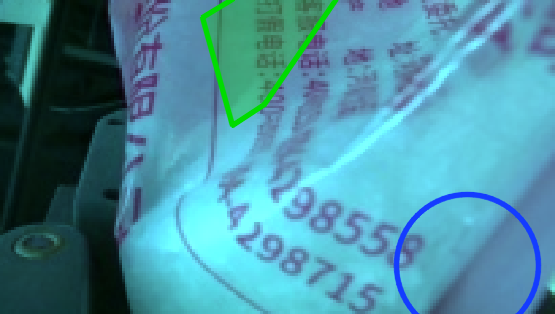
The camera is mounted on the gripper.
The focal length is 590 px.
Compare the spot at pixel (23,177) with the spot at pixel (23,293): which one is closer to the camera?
the spot at pixel (23,293)

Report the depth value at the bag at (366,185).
6.0 cm

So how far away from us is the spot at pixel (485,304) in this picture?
6.1 cm

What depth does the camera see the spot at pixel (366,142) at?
6.0 cm

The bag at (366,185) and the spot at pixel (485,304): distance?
1.6 cm

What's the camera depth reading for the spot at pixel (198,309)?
6.6 cm

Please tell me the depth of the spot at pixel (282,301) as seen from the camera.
6.3 cm

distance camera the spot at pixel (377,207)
6.0 cm

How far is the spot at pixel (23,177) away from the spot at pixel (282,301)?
110.3 cm

